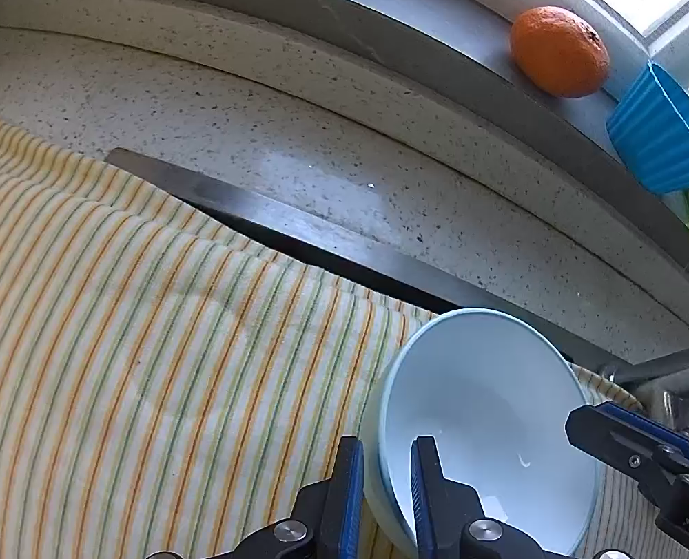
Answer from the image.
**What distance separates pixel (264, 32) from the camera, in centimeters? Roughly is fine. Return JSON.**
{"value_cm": 25}

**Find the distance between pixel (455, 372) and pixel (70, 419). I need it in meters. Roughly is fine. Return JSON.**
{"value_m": 0.16}

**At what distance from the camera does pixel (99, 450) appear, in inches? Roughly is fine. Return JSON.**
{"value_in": 6}

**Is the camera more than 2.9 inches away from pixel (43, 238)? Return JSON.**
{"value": true}

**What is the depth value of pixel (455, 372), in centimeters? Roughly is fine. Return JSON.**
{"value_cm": 16}

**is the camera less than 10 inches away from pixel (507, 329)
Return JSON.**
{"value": true}

